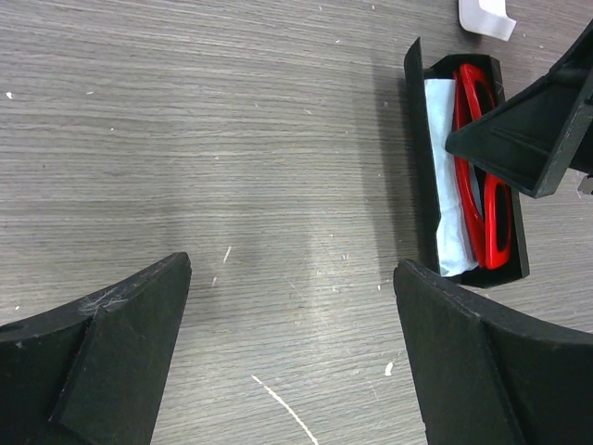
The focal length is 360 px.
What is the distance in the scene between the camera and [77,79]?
7.56 inches

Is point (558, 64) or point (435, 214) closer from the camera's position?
point (558, 64)

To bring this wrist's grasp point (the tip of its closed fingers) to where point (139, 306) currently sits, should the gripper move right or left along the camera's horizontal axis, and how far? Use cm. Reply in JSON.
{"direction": "left", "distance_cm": 4.2}

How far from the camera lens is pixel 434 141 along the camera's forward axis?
25.0cm

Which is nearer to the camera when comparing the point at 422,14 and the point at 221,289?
the point at 221,289

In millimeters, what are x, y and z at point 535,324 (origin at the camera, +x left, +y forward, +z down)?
(-54, 80, 23)

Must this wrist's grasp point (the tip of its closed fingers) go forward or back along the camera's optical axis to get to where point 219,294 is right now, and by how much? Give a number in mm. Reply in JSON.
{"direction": "forward", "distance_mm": 63}

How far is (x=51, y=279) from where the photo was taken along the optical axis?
18.4 centimetres

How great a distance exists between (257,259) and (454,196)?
147 millimetres

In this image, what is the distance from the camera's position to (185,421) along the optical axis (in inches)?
7.99

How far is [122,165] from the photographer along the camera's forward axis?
0.198 metres

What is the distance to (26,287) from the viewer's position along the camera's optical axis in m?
0.180

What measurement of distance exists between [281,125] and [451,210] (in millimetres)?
133

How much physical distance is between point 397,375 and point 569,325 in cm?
18.2

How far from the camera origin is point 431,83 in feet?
0.798

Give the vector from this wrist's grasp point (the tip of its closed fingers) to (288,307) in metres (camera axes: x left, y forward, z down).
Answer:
(0.003, 0.077, 0.035)

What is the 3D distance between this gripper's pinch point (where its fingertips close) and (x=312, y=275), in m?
0.087

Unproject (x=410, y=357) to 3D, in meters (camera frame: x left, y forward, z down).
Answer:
(-0.041, 0.129, 0.048)

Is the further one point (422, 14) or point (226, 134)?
point (422, 14)

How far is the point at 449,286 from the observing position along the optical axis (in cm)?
10.9

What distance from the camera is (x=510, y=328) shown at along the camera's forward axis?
3.00 inches

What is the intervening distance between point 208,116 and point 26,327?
166mm

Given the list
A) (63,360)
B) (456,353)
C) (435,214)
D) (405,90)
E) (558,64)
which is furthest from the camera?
(405,90)

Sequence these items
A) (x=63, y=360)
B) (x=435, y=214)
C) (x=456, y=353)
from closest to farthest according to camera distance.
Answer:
1. (x=63, y=360)
2. (x=456, y=353)
3. (x=435, y=214)

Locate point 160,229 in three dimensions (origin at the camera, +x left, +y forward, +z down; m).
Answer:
(0.076, 0.203, 0.003)

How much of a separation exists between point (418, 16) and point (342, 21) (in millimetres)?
67

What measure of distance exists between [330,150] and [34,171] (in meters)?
0.169
